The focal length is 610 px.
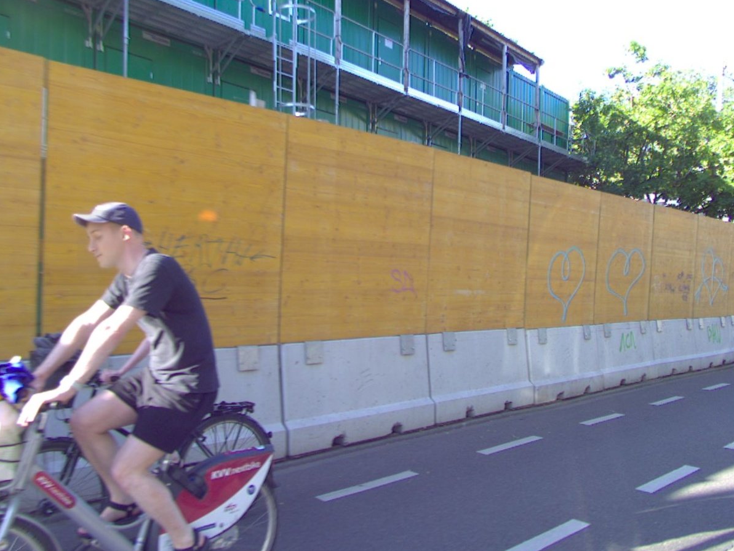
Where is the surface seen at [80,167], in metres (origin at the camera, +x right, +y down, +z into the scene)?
(-2.07, -0.75, 4.34)

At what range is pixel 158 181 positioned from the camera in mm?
4732

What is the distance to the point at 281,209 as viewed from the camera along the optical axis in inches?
217

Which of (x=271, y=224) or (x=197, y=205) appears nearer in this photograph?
(x=197, y=205)

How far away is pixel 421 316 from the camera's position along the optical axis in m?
6.83

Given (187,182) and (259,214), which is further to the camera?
(259,214)

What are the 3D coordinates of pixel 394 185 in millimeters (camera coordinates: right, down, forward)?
(278, -910, 6415)

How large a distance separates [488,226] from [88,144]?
15.7 ft

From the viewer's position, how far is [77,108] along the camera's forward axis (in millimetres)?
4312

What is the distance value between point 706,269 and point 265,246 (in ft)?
34.6

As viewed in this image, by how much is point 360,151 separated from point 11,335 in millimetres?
3497

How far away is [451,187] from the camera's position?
23.2ft

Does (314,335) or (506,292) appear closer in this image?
(314,335)

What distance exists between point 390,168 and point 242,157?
5.86 ft

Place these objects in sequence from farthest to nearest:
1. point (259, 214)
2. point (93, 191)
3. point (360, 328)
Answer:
point (360, 328)
point (259, 214)
point (93, 191)

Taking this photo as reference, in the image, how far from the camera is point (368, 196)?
6.21 metres

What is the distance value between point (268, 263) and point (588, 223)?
583 cm

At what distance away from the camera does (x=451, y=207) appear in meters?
7.08

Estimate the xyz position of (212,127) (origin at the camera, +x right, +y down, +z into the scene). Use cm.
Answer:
(-127, -117, 499)

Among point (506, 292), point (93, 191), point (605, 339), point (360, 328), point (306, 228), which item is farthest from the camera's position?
point (605, 339)

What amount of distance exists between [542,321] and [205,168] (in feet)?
17.7

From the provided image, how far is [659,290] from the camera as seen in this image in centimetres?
1128

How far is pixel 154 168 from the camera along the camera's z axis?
4.71 metres
